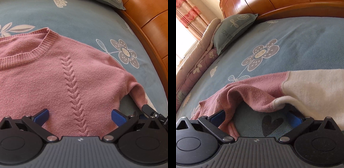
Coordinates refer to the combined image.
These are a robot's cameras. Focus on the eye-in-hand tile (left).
i need the depth for the point at (109, 57)
In centimeters, please. Reply in plain English.
Answer: Maybe 24.8 centimeters.
Range to the sweater at (55, 82) (centimeters)? Reply in plain English.
Answer: The depth is 16.1 centimeters.
Camera-to-point at (149, 45) range (centimeters)? Reply in plain English.
Answer: The depth is 48.6 centimeters.
Tell me the distance from the viewpoint to the point at (38, 96). In centimeters, please. Reply in plain English.
Answer: Roughly 14.1 centimeters from the viewpoint.
Find the depth of the point at (110, 102). In centimeters, please. Reply in plain English.
Answer: Approximately 18.3 centimeters.
What's the spatial distance between the sweater at (55, 82) and the point at (59, 110) (centimeters)? Reply in plain English.
Answer: Straight line: 4.7 centimeters.
